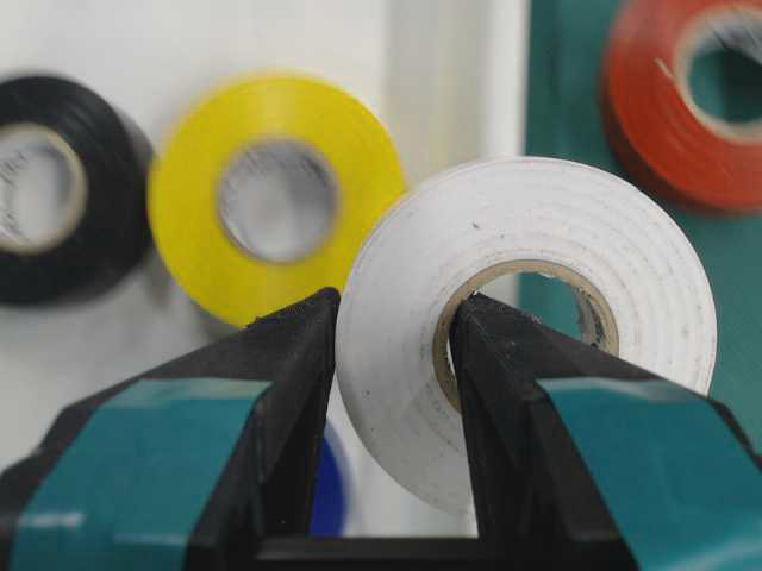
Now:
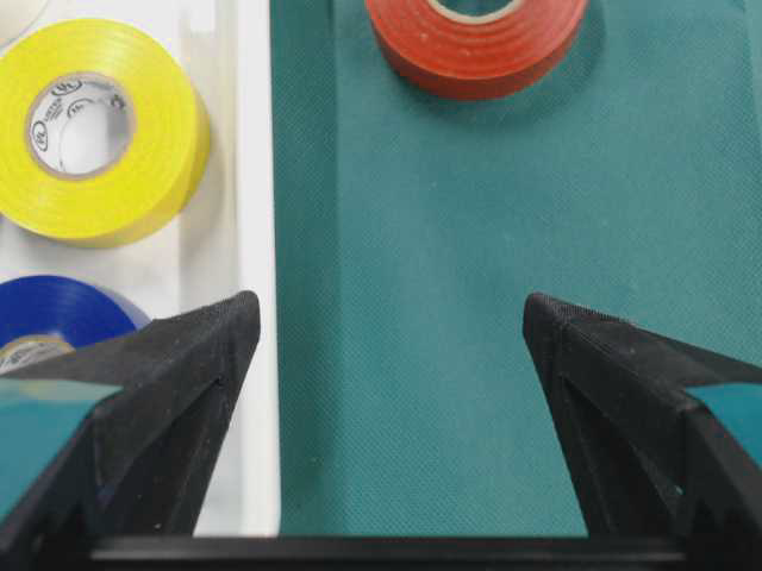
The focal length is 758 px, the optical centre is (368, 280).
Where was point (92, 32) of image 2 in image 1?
[300, 94]
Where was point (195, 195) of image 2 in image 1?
hidden
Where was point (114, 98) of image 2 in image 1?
[315, 169]
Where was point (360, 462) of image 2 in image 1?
out of view
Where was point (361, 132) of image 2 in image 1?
hidden
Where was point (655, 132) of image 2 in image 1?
out of view
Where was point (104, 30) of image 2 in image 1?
[314, 94]
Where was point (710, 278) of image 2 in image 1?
out of view
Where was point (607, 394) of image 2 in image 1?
on the gripper
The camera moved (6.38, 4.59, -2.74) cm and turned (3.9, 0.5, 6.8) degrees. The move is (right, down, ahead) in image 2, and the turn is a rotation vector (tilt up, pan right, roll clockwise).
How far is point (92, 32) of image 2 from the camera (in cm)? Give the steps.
In image 1: (300, 94)
Lens distortion: small
Without the rotation = (300, 94) rotated by (-3.9, -0.5, -6.8) degrees = (276, 157)
Disparity in x = 276 − 92 = 184 px
Pixels from centre = 276 − 368 = -92 px
Depth = (focal length × move right − pixels from centre × move ahead) ÷ disparity = (758 × 6.38 − (-92) × (-2.74)) ÷ 184 = (4836.04 − 252.08) ÷ 184 = 4583.96 ÷ 184 = 24.9 cm
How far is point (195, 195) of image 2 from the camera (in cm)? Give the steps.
In image 1: hidden, so can't triangulate
Depth ≈ 25.9 cm
